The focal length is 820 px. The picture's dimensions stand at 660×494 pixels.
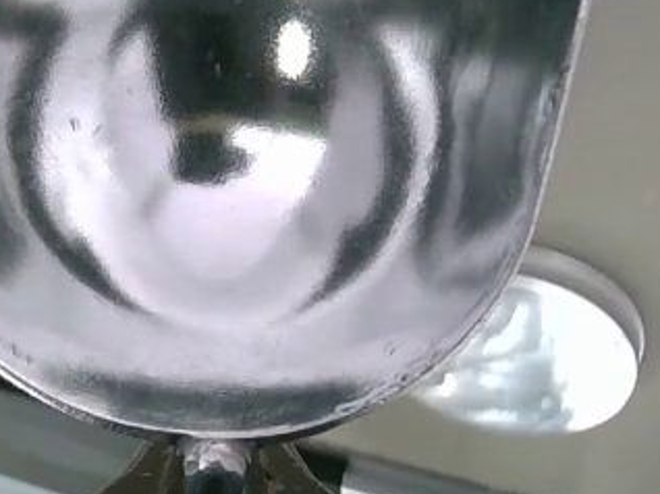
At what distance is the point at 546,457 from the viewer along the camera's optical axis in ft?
1.092

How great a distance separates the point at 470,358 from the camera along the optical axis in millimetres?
281

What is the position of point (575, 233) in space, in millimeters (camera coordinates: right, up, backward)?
(70, 3, -244)

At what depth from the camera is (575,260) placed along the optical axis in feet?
0.825

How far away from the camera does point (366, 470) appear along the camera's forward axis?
0.403m

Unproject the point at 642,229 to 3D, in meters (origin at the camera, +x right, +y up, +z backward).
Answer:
(0.086, 0.004, -0.237)

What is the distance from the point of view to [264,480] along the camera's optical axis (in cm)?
10.3

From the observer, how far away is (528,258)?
25.1cm

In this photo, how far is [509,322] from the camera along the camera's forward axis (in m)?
0.262

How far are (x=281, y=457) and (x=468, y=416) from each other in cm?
20.4

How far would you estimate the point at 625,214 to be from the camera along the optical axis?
235 mm

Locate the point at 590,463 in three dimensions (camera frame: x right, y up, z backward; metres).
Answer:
(0.103, -0.086, -0.328)

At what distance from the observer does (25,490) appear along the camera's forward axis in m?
0.546
